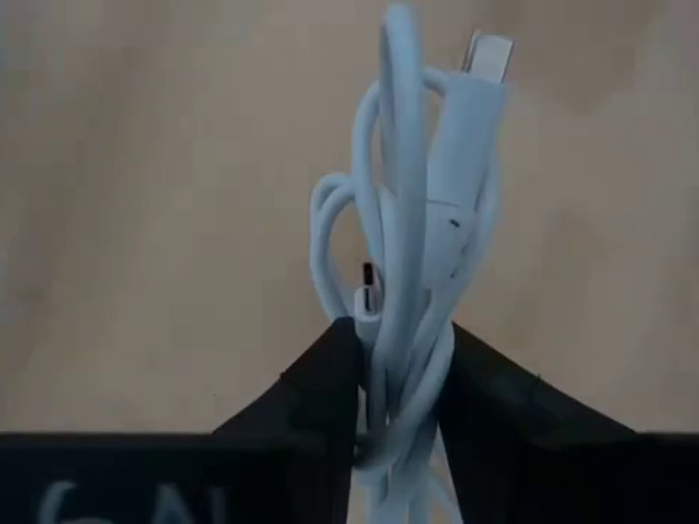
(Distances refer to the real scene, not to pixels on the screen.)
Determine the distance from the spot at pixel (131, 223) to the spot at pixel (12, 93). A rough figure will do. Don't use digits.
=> Fifty-five millimetres
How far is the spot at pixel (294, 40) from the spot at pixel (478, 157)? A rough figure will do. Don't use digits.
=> Seventy-nine millimetres
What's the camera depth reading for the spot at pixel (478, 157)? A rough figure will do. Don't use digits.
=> Ninety-eight millimetres
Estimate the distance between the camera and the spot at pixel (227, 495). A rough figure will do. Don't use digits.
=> Thirty-five millimetres
